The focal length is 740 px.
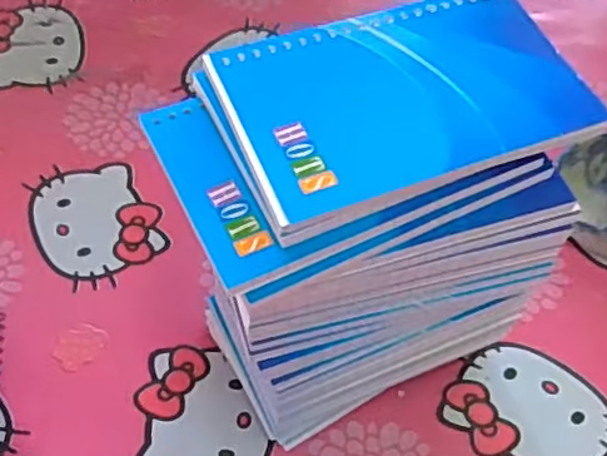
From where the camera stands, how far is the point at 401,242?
269 mm

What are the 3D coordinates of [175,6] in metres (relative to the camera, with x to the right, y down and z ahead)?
(-0.094, -0.162, 0.545)

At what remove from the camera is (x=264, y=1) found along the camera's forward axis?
553mm

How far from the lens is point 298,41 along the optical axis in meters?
0.29

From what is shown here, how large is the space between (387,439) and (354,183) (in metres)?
0.18

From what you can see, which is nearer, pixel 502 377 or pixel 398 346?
pixel 398 346

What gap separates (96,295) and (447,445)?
21.0 cm

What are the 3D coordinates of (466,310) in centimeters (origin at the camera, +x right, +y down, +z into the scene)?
(7.3, 3.7, 33.3)

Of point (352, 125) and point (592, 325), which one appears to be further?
point (592, 325)

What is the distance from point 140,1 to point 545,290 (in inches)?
13.71

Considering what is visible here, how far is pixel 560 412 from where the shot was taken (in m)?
0.40

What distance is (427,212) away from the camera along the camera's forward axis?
0.27 meters

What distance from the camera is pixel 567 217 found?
0.29 meters

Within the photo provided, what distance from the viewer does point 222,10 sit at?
545 mm

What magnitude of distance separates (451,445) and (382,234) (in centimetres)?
16.9

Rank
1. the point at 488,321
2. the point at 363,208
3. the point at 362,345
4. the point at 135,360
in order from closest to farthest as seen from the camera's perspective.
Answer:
the point at 363,208
the point at 362,345
the point at 488,321
the point at 135,360

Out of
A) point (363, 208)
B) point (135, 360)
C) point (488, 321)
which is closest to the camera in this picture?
point (363, 208)

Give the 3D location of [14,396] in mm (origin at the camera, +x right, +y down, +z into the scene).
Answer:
(-153, 89, 379)

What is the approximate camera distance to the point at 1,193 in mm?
449

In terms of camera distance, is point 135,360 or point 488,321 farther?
point 135,360

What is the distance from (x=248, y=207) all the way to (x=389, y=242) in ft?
0.17

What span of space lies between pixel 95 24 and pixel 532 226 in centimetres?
36.9

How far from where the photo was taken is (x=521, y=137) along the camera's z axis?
0.27m
